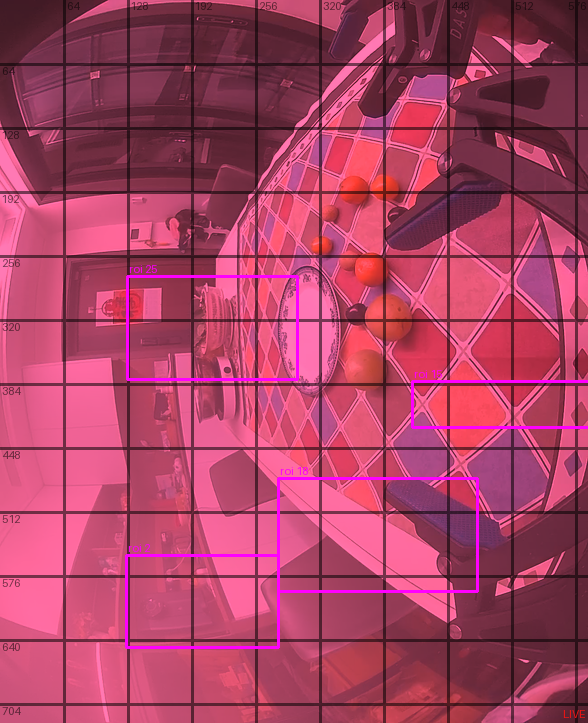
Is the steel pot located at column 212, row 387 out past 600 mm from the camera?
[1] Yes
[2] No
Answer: [1]
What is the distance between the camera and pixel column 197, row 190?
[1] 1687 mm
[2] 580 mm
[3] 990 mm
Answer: [1]
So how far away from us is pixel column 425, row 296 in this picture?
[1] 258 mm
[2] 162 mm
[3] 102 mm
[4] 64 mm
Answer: [1]
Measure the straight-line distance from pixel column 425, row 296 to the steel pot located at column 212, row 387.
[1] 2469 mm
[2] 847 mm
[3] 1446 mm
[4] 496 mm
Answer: [2]
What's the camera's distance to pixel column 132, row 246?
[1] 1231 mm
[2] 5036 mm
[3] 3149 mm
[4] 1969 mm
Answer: [4]
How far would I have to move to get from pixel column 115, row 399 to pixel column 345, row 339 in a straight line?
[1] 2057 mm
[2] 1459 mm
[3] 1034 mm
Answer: [1]
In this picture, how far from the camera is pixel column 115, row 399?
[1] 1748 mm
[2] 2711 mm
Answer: [1]
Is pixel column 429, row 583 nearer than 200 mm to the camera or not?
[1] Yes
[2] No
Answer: [2]
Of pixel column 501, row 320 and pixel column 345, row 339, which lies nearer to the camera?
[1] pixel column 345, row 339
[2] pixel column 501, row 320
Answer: [2]
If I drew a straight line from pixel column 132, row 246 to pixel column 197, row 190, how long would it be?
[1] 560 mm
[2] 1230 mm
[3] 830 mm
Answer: [3]
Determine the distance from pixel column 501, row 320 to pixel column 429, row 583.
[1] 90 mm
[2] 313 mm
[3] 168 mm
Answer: [2]
